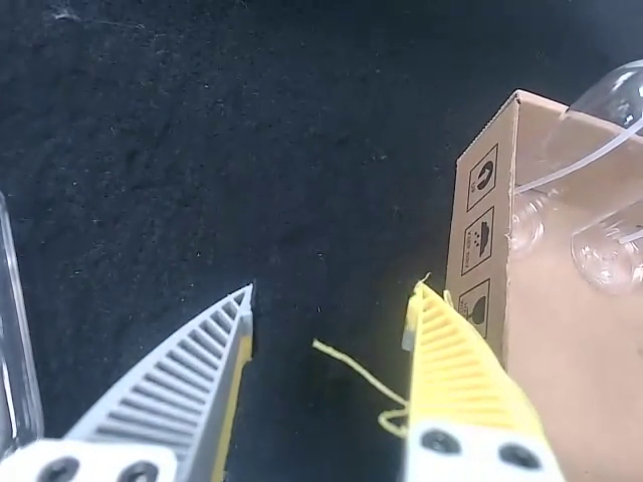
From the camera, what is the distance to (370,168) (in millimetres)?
224

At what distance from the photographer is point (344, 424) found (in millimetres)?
172

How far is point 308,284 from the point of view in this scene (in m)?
0.19

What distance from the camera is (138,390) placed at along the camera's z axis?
0.290 ft

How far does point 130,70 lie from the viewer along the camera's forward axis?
0.22 m

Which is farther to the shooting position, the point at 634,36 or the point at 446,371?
the point at 634,36

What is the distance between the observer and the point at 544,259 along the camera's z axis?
0.22 metres

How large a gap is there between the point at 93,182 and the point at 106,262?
0.04 meters

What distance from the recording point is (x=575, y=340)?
0.676ft

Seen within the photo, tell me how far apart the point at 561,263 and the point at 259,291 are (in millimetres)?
147

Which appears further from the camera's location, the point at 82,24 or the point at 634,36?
the point at 634,36

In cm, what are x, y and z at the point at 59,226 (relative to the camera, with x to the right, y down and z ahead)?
(-9.9, -0.3, 18.2)

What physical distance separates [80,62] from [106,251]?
99 millimetres

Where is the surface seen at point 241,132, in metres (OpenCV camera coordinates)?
(-0.032, -0.049, 0.218)

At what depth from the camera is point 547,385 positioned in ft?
0.64

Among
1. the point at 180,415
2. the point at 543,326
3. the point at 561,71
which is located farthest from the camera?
the point at 561,71

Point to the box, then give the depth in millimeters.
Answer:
[487, 231], 178 millimeters

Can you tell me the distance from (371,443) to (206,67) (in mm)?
188
